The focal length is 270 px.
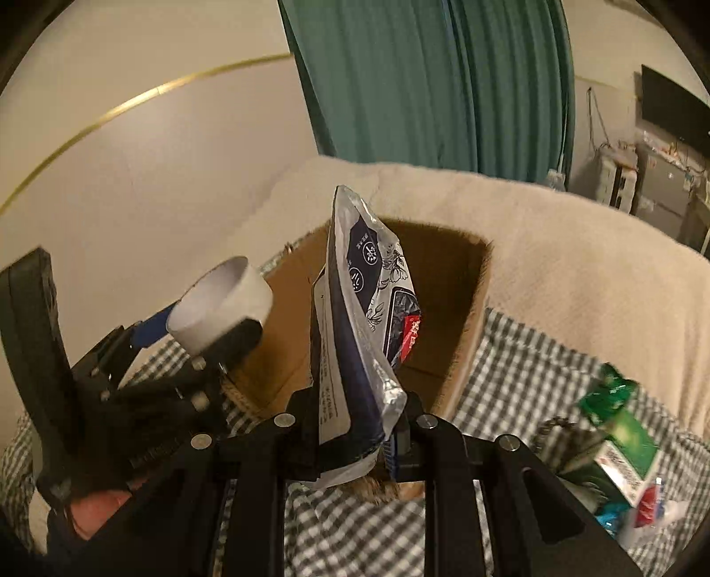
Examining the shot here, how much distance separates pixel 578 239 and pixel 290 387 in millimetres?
515

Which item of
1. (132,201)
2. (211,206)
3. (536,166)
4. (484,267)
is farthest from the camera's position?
(536,166)

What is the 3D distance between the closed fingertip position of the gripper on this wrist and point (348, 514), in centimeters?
21.5

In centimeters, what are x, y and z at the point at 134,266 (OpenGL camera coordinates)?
(-65.9, 9.4, -62.1)

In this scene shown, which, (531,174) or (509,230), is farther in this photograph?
(531,174)

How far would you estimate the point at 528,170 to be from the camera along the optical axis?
5.642 ft

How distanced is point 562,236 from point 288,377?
48.9cm

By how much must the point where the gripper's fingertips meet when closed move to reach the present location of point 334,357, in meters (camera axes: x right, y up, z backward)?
(-0.007, 0.018, 0.048)

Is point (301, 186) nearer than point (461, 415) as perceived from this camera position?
No

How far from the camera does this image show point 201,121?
0.61 meters

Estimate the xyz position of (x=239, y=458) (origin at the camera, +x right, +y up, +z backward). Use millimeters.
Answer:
(-33, -46, -64)

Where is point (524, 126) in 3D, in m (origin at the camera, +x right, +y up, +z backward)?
(1.313, 1.324, -1.509)

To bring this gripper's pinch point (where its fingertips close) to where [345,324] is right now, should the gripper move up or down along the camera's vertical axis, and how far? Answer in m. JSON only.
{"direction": "up", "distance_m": 0.028}

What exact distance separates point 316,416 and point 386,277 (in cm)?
7.0

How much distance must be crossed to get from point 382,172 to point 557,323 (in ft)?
1.89

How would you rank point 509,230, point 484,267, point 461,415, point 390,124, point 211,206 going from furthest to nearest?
point 390,124, point 211,206, point 509,230, point 461,415, point 484,267

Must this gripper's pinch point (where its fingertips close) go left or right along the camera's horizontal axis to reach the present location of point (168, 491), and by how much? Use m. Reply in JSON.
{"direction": "left", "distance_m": 0.049}

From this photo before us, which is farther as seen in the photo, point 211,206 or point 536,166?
point 536,166

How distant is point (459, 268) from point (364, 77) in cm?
122.1

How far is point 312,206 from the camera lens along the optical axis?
2.258 ft

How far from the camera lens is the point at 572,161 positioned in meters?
1.35

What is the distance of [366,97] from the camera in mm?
1051

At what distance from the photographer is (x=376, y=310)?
118mm

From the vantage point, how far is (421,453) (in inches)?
2.73

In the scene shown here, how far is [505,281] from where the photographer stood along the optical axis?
1.255 ft

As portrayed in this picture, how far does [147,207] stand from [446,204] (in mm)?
800

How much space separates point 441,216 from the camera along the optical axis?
0.50 metres
